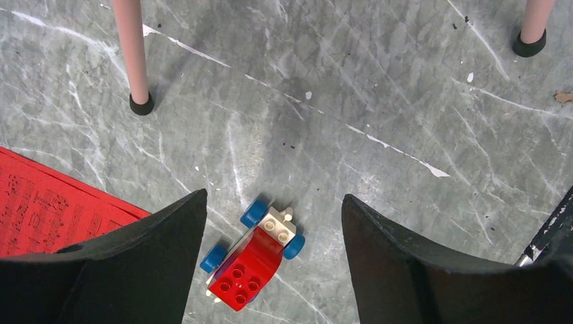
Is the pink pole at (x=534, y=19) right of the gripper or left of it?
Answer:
Right.
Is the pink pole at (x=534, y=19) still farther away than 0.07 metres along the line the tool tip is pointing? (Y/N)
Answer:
Y
